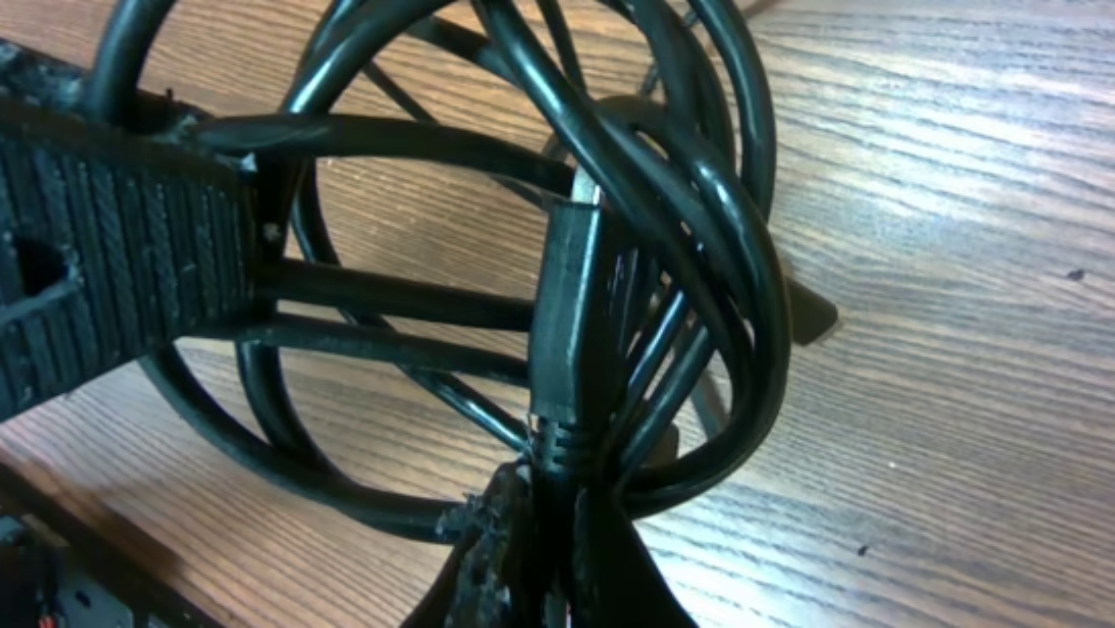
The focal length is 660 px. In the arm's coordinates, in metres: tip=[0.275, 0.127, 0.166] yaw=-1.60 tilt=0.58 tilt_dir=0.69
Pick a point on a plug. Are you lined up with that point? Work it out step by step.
Plug: at (569, 331)
Spot straight below the gripper: (747, 346)
Error right in the image ≈ 0.004 m
Error up in the image ≈ 0.026 m
Image right, in the arm's axes = (cos(yaw), sin(yaw)) = (cos(-1.60), sin(-1.60)) = (-0.029, -1.000)
Image up, in the arm's axes = (-sin(yaw), cos(yaw)) = (1.000, -0.029)
Move = error right · image right + error up · image up = 0.004 · (-0.029, -1.000) + 0.026 · (1.000, -0.029) = (0.026, -0.005) m
Goal = tip + move = (0.275, 0.127) + (0.026, -0.005) = (0.301, 0.122) m
Length of the move = √(0.026² + (-0.005)²) = 0.026 m
Lined up (within 0.02 m)? 0.026 ≥ 0.02, so no
